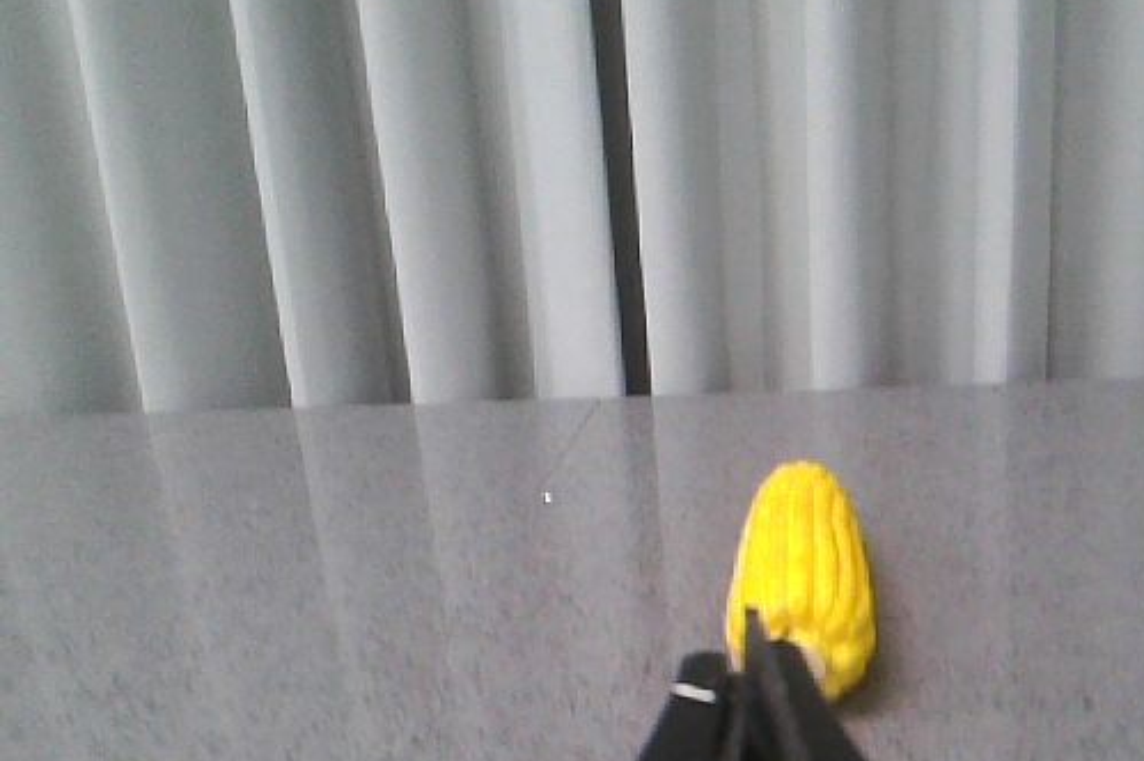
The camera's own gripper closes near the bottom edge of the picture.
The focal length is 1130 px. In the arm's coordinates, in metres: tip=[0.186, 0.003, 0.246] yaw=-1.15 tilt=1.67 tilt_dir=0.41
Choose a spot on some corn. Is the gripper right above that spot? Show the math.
Corn: at (803, 571)
Spot straight below the gripper: below the image
Offset right in the image ≈ 0.013 m
Offset up in the image ≈ 0.255 m
Image right, in the arm's axes = (cos(yaw), sin(yaw)) = (cos(-1.15), sin(-1.15)) = (0.408, -0.913)
Image up, in the arm's axes = (-sin(yaw), cos(yaw)) = (0.913, 0.408)
Move = offset right × image right + offset up × image up = 0.013 × (0.408, -0.913) + 0.255 × (0.913, 0.408) = (0.238, 0.092) m
New position = tip + move = (0.186, 0.003) + (0.238, 0.092) = (0.424, 0.095) m
Distance to move = √(0.238² + 0.092²) = 0.255 m
Lined up (within 0.02 m)? 0.255 ≥ 0.02, so no
